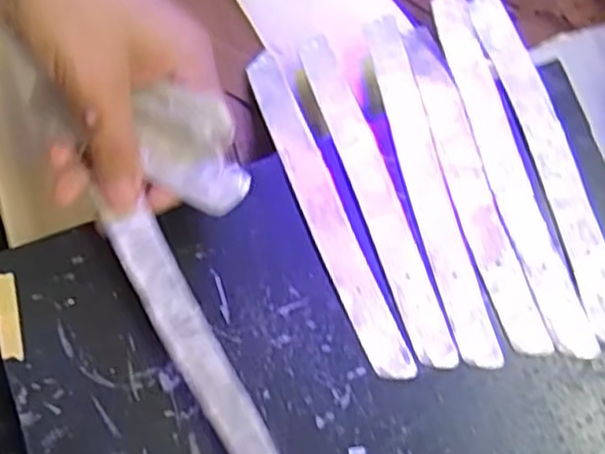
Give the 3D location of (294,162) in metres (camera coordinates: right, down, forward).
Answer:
(-0.004, -0.031, 0.356)

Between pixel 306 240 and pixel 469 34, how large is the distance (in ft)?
0.452

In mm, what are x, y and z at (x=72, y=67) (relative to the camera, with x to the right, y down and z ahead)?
(-87, -60, 276)

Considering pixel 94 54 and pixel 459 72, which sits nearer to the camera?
pixel 94 54

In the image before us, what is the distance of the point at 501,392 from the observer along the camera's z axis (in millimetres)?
332

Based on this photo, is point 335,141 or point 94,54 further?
point 335,141

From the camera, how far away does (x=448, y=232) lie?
1.139 ft

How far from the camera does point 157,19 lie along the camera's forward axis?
28.7cm

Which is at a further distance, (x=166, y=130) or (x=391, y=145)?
(x=391, y=145)

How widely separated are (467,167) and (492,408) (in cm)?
11.4

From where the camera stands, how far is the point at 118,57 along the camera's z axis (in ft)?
0.918

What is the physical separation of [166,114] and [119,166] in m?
0.029

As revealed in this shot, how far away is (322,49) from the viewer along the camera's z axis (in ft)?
1.298

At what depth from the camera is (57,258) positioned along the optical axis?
0.353 m

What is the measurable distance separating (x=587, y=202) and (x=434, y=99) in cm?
8.9

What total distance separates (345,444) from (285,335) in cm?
5.6

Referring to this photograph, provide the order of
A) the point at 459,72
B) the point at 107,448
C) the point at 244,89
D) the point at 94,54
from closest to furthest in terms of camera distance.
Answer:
the point at 94,54
the point at 107,448
the point at 459,72
the point at 244,89

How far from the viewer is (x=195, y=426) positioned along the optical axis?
33.3 cm

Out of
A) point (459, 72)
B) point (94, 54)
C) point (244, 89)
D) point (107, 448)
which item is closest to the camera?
point (94, 54)

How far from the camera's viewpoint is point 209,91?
294 mm

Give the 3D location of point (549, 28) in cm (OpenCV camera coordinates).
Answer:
(14.0, -11.3, 41.5)

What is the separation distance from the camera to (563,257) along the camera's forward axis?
34.2 cm

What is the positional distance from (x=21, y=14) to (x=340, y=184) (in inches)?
6.21
